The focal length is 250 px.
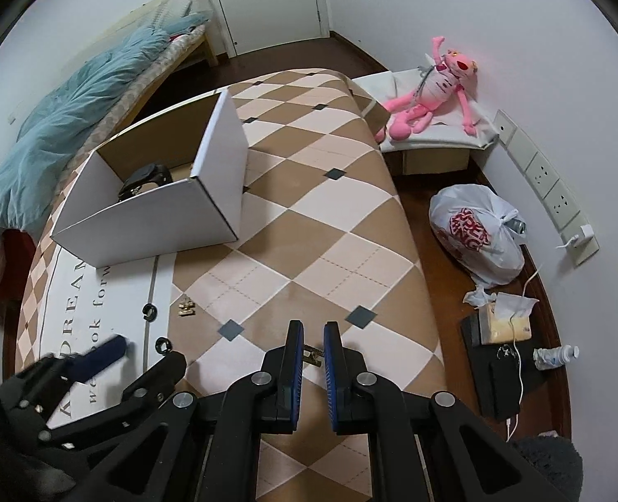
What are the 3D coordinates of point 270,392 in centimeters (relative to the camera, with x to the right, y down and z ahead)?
(-1.2, 4.5, 7.2)

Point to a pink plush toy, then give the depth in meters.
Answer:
(435, 94), 0.580 meters

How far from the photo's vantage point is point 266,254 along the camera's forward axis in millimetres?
178

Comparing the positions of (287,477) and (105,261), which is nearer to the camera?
(287,477)

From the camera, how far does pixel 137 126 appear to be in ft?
0.629

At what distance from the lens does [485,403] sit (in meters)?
0.405

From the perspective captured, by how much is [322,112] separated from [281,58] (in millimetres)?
1814

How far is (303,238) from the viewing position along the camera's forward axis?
7.09 inches

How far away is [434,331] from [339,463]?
0.325 feet

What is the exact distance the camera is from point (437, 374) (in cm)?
12.4

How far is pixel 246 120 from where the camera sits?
0.897ft

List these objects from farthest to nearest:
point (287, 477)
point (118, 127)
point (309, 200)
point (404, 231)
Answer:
1. point (118, 127)
2. point (309, 200)
3. point (404, 231)
4. point (287, 477)

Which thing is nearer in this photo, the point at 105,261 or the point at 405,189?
the point at 105,261

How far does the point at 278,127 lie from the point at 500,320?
0.565 meters

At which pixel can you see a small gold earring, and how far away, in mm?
[313,353], 139 mm

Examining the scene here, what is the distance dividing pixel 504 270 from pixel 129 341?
0.679 meters

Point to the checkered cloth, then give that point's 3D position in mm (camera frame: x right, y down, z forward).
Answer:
(315, 231), at (5, -14, 182)

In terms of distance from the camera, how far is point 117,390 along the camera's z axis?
0.138m

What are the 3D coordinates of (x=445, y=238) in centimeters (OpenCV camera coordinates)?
(32.9, -3.3, 55.1)

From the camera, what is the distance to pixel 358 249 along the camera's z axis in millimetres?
170
